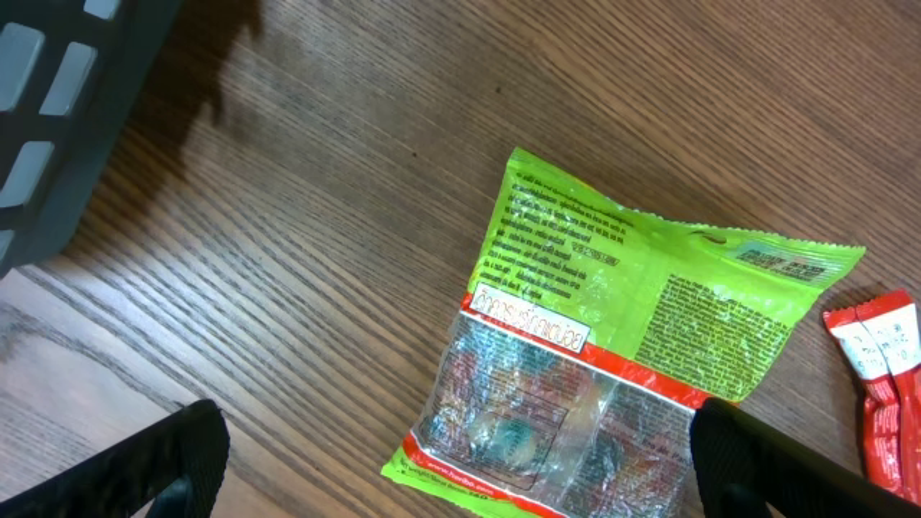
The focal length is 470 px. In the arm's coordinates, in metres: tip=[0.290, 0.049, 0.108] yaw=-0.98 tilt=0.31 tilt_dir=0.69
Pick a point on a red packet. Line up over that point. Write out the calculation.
Red packet: at (887, 315)
Going straight down, the gripper lands at: (468, 304)
Offset right in the picture ≈ 0.184 m
Offset up in the picture ≈ -0.004 m
Picture right, in the arm's axes = (cos(yaw), sin(yaw)) = (cos(-0.98), sin(-0.98)) = (0.557, -0.830)
Picture up, in the arm's axes = (-sin(yaw), cos(yaw)) = (0.830, 0.557)
Move = offset right × picture right + offset up × picture up = 0.184 × (0.557, -0.830) + (-0.004) × (0.830, 0.557) = (0.099, -0.155) m
Target = tip + move = (0.290, 0.049) + (0.099, -0.155) = (0.389, -0.106) m
Length of the move = √(0.099² + (-0.155)²) = 0.184 m
Lined up already (within 0.02 m)? 0.184 ≥ 0.02, so no
